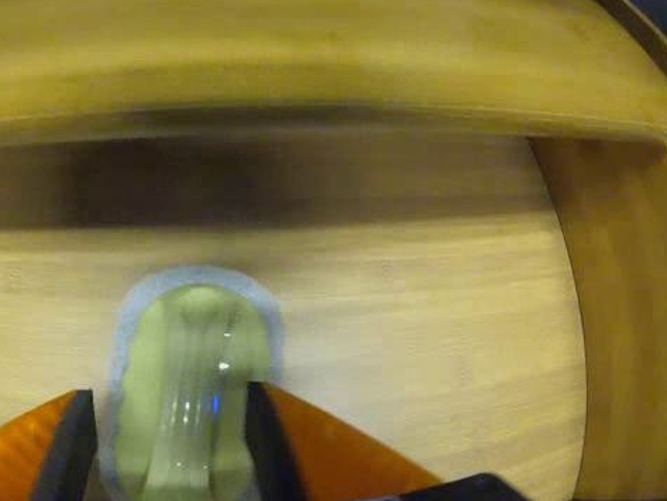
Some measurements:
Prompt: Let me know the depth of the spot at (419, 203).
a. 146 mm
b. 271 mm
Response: b

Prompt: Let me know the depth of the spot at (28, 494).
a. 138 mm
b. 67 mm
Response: b

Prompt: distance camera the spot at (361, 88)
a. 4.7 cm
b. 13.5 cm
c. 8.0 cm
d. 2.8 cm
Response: b

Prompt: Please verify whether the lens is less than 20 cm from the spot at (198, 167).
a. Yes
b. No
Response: b

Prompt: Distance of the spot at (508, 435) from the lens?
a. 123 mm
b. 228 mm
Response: b

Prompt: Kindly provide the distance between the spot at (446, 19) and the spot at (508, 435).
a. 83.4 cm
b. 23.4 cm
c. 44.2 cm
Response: b

